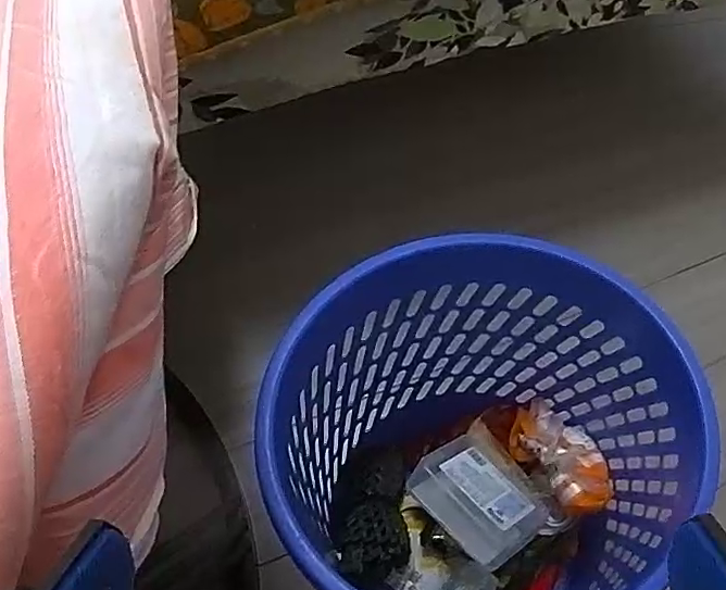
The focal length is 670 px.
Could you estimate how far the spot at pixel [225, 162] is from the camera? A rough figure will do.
85 cm
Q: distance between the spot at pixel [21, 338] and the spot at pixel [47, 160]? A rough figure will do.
5 cm
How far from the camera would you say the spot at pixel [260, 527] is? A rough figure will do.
57 cm
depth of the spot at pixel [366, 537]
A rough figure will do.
46 cm
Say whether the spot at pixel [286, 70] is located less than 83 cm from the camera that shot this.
yep
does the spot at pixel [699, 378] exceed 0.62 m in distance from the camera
nope
